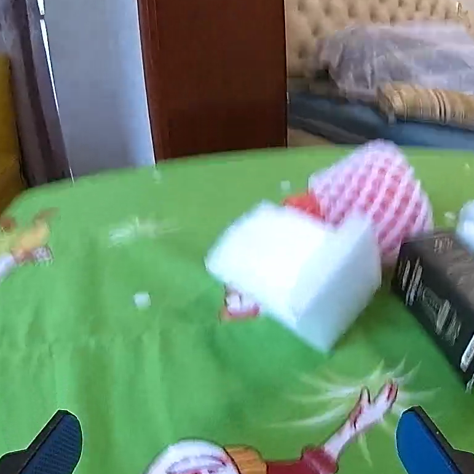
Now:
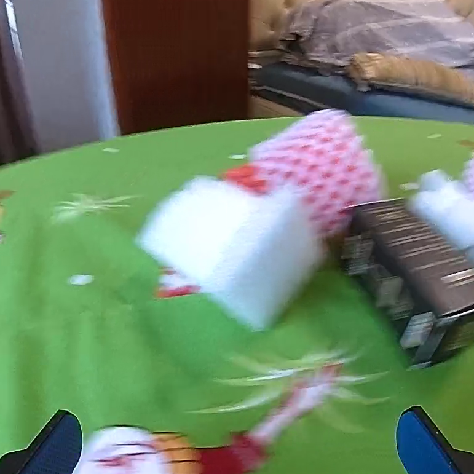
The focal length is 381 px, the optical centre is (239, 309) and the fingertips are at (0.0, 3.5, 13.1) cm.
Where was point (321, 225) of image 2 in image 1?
[381, 252]
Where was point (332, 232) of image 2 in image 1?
[387, 259]
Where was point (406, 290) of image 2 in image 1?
[453, 313]
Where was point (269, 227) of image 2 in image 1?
[339, 254]
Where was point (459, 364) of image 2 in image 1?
out of view
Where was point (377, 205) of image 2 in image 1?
[426, 234]
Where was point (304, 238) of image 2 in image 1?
[370, 264]
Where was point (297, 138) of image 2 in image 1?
[355, 168]
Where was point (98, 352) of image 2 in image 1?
[165, 369]
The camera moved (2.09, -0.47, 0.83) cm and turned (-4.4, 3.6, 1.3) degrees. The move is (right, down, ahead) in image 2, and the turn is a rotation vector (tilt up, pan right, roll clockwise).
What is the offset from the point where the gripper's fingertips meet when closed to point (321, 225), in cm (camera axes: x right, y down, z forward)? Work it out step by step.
In image 1: (381, 252)
Lens distortion: too large to triangulate
Depth by eye ≈ 21.0 cm
Right of the camera ≈ 4.7 cm
Down from the camera ≈ -4.8 cm
From the fingertips = (right, down, depth) − fingertips = (4.7, -4.8, 21.0) − (0.0, 3.5, 13.1) = (4.7, -8.3, 7.9) cm
Between the fingers? no
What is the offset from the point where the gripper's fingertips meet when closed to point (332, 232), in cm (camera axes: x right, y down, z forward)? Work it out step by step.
In image 1: (387, 259)
Lens distortion: too large to triangulate
Depth by eye ≈ 21.4 cm
Right of the camera ≈ 5.4 cm
Down from the camera ≈ -4.5 cm
From the fingertips = (right, down, depth) − fingertips = (5.4, -4.5, 21.4) − (0.0, 3.5, 13.1) = (5.4, -8.0, 8.3) cm
Between the fingers? no
